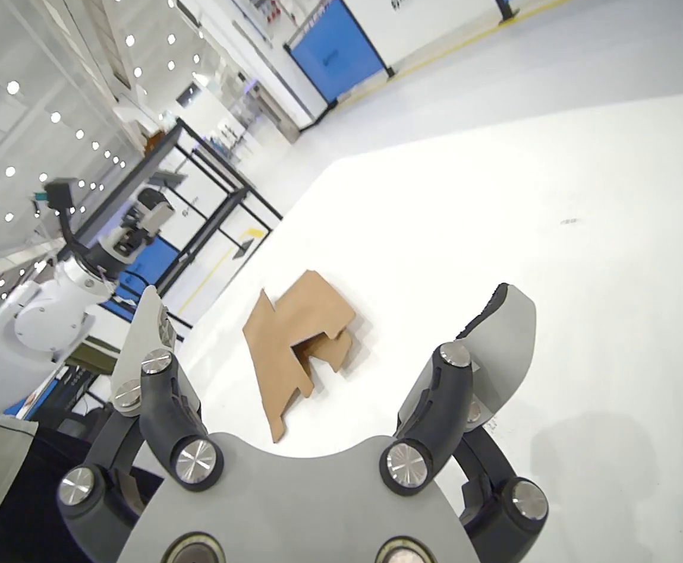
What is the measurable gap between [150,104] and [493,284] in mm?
6359

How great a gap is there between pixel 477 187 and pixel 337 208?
0.259 meters

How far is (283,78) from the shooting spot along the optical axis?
3.551 m

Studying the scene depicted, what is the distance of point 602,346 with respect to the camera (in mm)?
170

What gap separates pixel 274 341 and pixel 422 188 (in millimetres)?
280

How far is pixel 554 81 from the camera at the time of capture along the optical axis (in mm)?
1460

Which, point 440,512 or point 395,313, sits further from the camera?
point 395,313

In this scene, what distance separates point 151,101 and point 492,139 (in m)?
6.239

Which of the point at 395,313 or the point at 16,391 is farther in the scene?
the point at 16,391

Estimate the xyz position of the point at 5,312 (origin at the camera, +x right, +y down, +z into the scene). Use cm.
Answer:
(-43.6, 4.2, 31.1)

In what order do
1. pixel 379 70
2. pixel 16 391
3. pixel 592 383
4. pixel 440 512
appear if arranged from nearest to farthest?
pixel 440 512
pixel 592 383
pixel 16 391
pixel 379 70

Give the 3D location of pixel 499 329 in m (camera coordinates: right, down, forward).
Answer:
(0.049, 0.016, 0.094)

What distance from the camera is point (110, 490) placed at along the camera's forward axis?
0.062m

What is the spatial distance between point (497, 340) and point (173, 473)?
0.304ft

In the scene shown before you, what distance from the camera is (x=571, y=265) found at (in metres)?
0.207

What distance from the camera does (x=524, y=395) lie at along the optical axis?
0.181m

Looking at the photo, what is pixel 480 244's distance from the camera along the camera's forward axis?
270mm

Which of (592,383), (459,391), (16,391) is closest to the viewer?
(459,391)

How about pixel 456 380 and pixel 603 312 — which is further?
pixel 603 312

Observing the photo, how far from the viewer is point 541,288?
0.213 metres

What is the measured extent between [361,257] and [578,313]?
0.783 ft

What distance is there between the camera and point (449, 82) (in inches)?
90.36

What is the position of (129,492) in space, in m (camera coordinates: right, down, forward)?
(-0.054, 0.054, 0.067)
